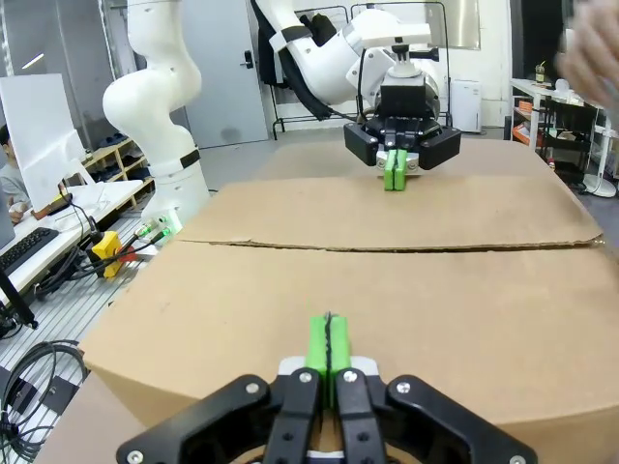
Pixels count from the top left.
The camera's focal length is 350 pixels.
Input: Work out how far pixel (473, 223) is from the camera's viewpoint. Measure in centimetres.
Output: 24.1
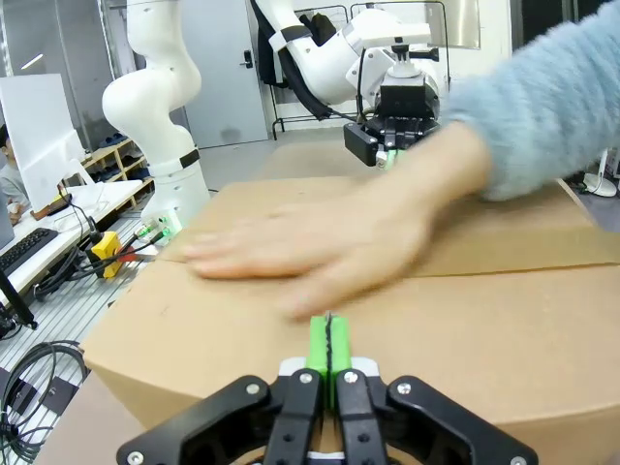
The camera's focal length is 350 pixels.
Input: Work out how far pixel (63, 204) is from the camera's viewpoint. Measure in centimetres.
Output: 93.6
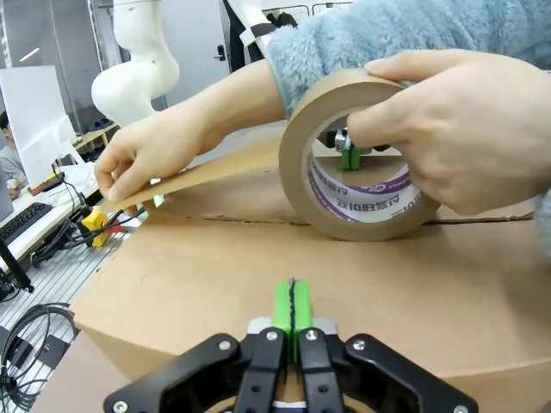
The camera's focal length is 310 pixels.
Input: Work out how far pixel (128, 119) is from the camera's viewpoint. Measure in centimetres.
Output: 57.7
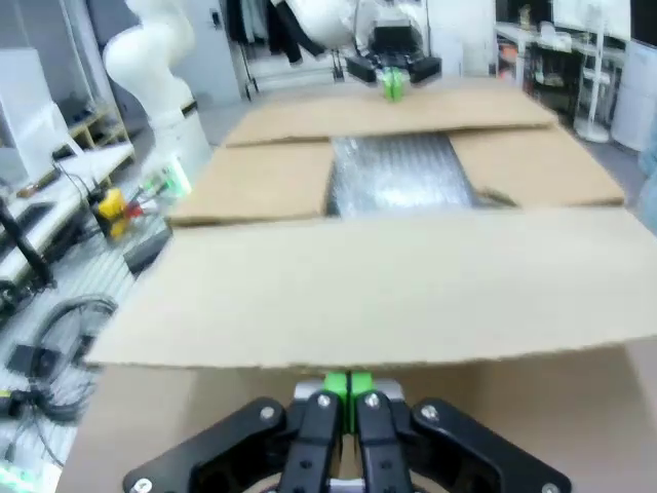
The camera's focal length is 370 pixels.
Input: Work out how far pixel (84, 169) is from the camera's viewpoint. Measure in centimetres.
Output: 93.3
